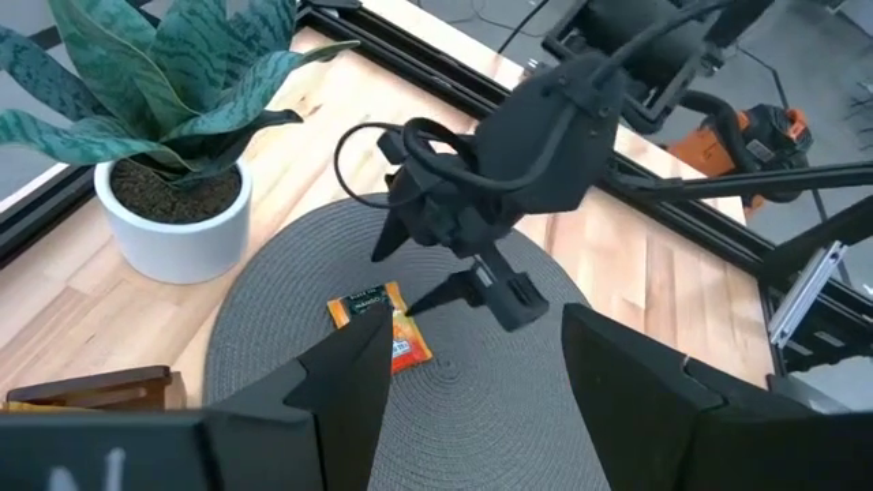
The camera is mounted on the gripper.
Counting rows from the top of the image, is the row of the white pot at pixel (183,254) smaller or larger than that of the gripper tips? smaller
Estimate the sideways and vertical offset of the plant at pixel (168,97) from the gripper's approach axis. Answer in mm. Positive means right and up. [-145, 52]
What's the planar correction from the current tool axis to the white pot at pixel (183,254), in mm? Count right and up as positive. [-191, -53]
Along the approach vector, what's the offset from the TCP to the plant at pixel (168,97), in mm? 133
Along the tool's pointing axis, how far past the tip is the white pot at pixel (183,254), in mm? 191
